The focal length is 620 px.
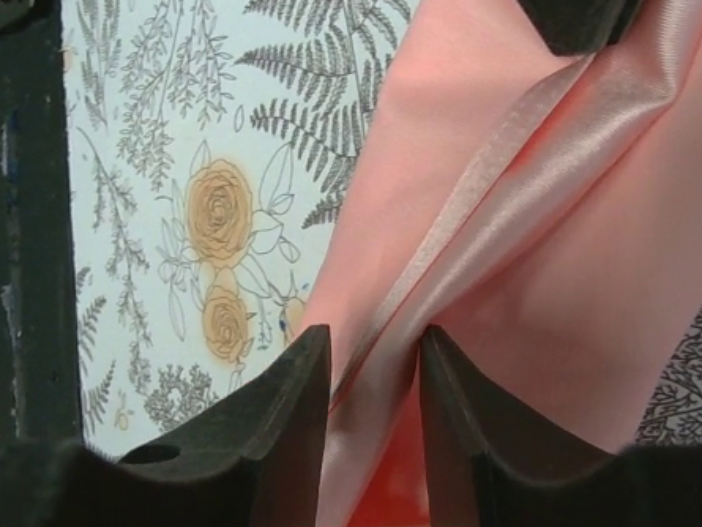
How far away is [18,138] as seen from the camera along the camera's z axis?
344 mm

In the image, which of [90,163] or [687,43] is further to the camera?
[90,163]

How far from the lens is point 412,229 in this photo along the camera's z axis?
148 mm

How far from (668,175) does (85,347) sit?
270mm

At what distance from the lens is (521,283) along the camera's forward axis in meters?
0.142

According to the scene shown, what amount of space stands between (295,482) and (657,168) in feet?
0.307

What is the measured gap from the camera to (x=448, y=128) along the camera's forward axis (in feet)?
0.481

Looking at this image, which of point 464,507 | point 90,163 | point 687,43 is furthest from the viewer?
point 90,163

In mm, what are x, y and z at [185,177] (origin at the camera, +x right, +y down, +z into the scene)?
(-65, -34, 245)

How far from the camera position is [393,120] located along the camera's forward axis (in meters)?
0.157

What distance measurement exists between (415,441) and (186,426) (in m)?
0.084

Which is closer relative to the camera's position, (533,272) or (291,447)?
(291,447)

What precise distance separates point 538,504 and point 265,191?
0.182 meters

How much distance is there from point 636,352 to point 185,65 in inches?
7.62

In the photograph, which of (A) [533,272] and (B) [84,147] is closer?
(A) [533,272]

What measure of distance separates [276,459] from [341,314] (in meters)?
0.085

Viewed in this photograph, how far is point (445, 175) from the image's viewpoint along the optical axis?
0.476 feet

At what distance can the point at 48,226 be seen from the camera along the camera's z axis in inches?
12.81

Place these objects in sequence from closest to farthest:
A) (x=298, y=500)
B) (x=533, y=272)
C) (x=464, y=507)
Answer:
(x=464, y=507)
(x=298, y=500)
(x=533, y=272)

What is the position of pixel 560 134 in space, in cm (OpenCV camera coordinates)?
(4.5, -2.7, 13.0)

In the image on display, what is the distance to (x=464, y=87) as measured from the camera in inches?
5.75

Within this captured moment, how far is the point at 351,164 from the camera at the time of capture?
190mm

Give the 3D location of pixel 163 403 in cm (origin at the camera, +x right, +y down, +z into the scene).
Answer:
(-7.8, 5.8, 26.3)
